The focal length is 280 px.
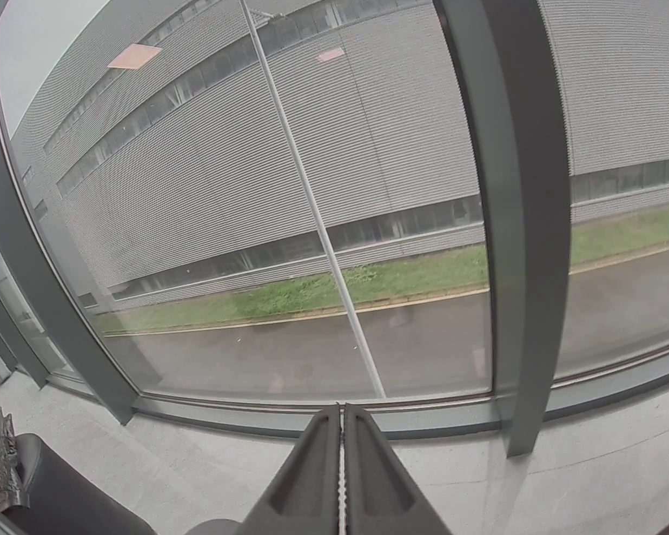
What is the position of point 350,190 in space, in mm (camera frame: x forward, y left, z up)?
(482, -29, 136)

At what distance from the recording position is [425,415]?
2.064 ft

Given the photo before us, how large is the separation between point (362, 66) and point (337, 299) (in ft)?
1.47

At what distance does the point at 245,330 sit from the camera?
27.38 inches

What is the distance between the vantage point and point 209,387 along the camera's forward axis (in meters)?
0.86

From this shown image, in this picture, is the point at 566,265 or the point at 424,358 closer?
the point at 566,265

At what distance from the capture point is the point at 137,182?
0.56 m

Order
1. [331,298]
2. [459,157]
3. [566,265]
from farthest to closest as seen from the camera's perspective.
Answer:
[331,298] → [459,157] → [566,265]

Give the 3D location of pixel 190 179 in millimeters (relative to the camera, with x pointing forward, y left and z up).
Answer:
(532, 306, 183)

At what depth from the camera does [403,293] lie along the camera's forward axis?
555mm

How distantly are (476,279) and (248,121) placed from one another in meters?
0.52

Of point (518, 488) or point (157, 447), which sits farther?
point (157, 447)

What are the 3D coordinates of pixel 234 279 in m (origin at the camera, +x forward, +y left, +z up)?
(0.625, 0.232, -0.028)

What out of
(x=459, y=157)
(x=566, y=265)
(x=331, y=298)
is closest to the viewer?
(x=566, y=265)

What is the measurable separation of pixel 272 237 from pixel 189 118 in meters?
0.30

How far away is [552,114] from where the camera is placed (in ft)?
0.73

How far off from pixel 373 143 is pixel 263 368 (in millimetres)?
642

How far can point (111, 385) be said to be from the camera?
893 mm

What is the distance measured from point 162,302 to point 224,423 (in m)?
0.43

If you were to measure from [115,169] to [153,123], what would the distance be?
18.0 cm

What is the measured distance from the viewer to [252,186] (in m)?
0.51

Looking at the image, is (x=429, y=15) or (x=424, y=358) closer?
(x=429, y=15)

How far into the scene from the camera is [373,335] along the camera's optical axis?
62.1 centimetres
